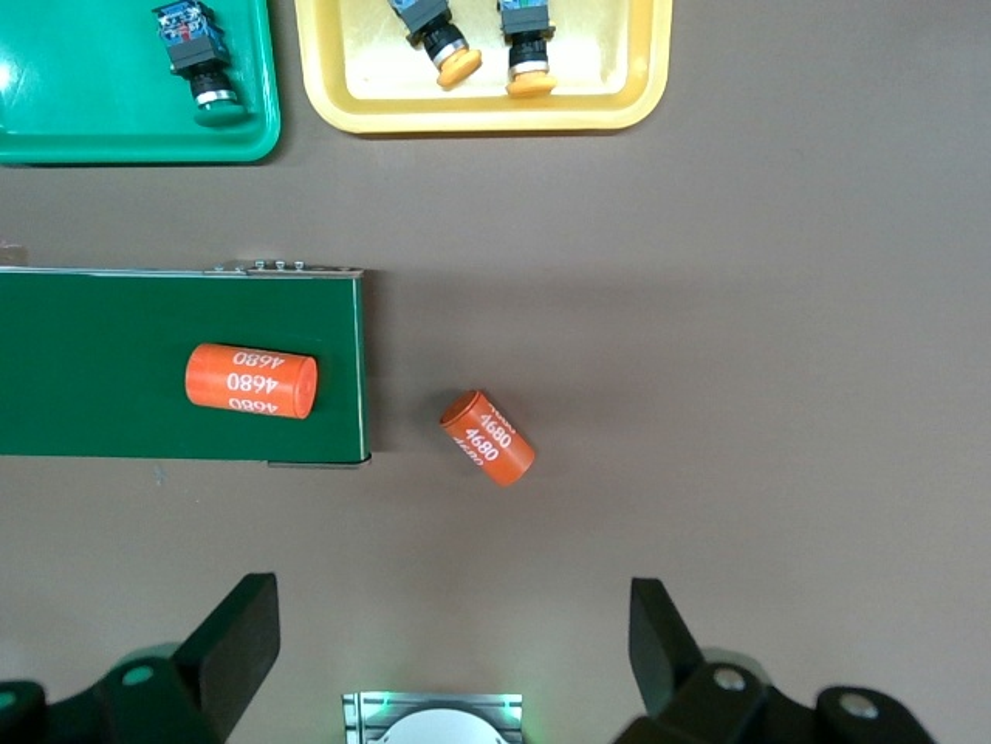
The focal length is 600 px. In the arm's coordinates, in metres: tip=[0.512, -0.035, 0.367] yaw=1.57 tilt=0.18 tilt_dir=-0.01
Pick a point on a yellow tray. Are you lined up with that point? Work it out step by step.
Yellow tray: at (369, 84)
Where the gripper would land: (482, 319)
Gap right in the image ≈ -0.083 m
Gap up in the image ≈ 0.186 m
Image right, in the arm's axes = (cos(yaw), sin(yaw)) = (cos(1.57), sin(1.57)) = (0.001, 1.000)
Image up, in the arm's axes = (-sin(yaw), cos(yaw)) = (-1.000, 0.001)
Move = gap right · image right + gap up · image up = -0.083 · (0.001, 1.000) + 0.186 · (-1.000, 0.001) = (-0.186, -0.083) m
New position = tip + move = (0.512, -0.035) + (-0.186, -0.083) = (0.326, -0.118) m
Length of the move = √((-0.186)² + (-0.083)²) = 0.204 m
Lined up (within 0.02 m)? 0.204 ≥ 0.02, so no
